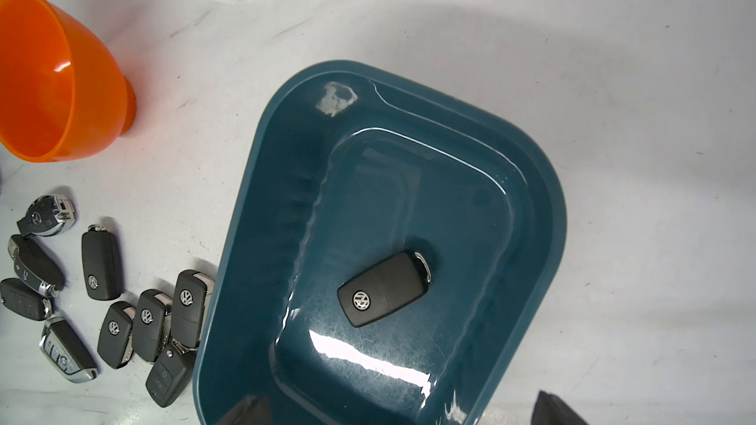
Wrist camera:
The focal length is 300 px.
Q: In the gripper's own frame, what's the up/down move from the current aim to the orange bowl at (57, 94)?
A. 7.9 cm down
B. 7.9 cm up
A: B.
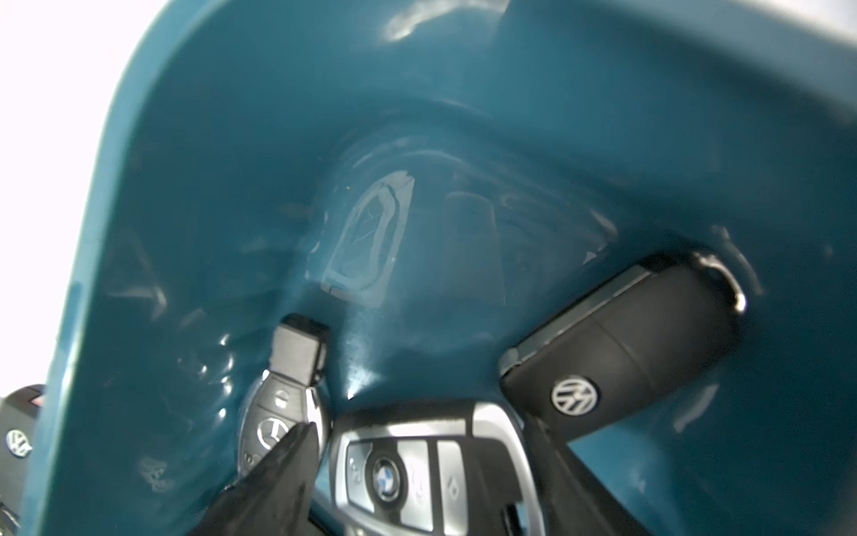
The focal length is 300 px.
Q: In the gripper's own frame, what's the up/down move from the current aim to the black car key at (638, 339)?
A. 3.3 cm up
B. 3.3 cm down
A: A.
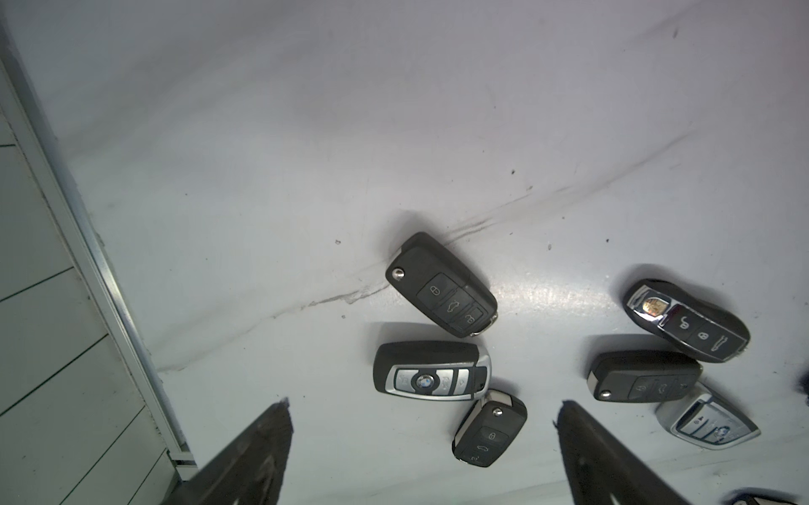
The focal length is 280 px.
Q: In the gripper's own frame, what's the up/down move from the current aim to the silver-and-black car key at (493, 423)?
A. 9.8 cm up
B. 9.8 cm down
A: B.
